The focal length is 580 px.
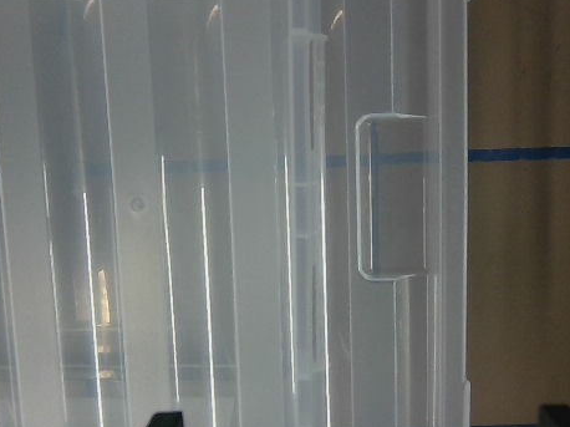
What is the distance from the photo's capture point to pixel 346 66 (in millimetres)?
462

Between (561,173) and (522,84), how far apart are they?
80mm

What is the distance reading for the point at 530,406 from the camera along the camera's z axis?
0.490 m

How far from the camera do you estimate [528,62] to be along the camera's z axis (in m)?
0.454

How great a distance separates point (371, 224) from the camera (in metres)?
0.478

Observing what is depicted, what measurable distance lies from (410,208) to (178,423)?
0.361 metres

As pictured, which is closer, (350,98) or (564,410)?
(564,410)

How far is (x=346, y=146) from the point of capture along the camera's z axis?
1.542ft

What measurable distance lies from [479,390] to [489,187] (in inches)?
6.90

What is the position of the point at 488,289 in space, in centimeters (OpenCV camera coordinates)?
(17.1, 6.4, 47.9)

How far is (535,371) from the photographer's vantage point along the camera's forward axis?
0.486 m

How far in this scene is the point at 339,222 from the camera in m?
0.478

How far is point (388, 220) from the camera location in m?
0.477

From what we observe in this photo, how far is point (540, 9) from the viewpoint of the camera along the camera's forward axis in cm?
44.8

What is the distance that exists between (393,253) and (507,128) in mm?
137

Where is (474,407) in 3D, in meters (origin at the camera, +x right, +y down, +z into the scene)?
(0.164, 0.168, 0.493)

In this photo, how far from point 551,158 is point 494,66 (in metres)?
0.089

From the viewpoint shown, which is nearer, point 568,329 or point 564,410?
point 564,410

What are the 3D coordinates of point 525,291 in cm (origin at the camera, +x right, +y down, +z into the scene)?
(20.3, 6.6, 47.8)

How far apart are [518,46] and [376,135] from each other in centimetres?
13.2
